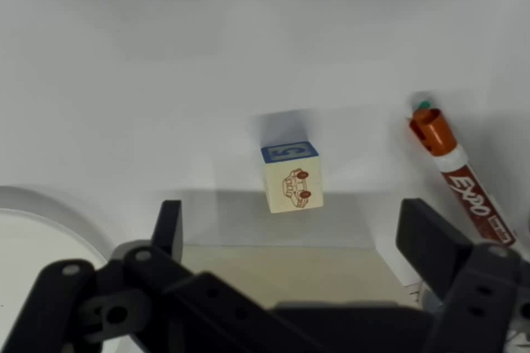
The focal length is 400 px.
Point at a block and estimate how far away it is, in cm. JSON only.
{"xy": [293, 165], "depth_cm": 21.8}
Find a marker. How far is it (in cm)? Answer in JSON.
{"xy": [428, 122], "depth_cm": 22.7}
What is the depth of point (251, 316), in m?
0.084
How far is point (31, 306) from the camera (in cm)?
9.4
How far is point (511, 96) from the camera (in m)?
0.235
